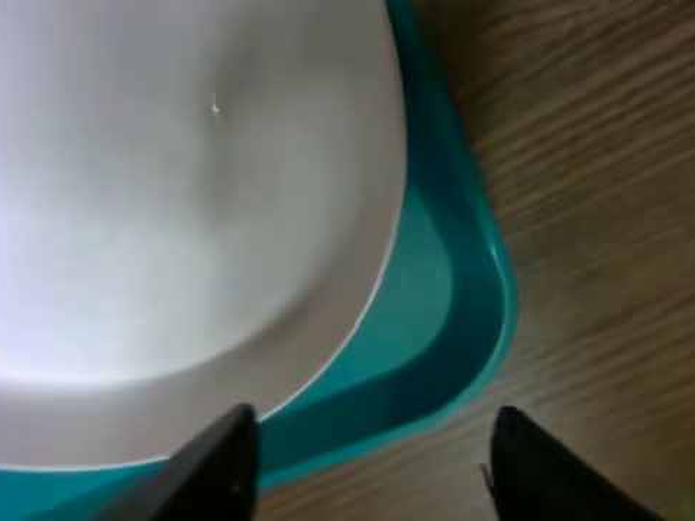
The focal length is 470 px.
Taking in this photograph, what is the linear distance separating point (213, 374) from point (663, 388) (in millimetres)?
159

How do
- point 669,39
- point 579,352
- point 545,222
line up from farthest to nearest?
point 579,352
point 545,222
point 669,39

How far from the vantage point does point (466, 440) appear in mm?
177

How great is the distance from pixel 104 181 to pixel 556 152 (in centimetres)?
11.7

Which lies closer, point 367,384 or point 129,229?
point 129,229

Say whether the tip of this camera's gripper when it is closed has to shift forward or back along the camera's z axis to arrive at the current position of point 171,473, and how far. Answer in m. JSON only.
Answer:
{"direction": "back", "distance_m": 0.028}

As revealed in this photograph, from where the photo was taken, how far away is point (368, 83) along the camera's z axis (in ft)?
0.330

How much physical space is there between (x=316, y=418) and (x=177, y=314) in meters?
0.059

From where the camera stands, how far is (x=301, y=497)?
0.630 ft

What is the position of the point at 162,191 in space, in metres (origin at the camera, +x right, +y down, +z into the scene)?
(-0.047, -0.017, 0.121)

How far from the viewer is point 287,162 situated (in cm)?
11.7

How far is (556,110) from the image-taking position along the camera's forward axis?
11.7cm

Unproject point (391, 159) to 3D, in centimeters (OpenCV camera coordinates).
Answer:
(1.0, -2.2, 10.4)

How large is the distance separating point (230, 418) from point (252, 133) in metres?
0.066

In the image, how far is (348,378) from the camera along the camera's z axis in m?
0.159

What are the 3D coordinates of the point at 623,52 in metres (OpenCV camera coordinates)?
(0.067, -0.051, 0.110)

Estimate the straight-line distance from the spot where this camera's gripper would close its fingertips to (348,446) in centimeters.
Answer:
6.5

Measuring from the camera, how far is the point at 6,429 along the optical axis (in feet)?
0.471

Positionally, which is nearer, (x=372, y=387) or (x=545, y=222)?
(x=545, y=222)

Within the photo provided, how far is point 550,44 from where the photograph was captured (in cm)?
10.9

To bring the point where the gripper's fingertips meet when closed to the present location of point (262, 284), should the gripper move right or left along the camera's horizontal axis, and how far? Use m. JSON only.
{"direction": "left", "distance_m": 0.029}

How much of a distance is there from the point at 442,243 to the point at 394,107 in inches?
1.89

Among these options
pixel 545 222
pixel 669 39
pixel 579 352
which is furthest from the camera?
pixel 579 352

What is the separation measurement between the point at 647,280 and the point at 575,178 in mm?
46

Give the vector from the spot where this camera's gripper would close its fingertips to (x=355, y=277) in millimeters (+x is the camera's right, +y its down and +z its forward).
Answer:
(-3, -30, 24)

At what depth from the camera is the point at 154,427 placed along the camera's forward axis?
0.143 meters
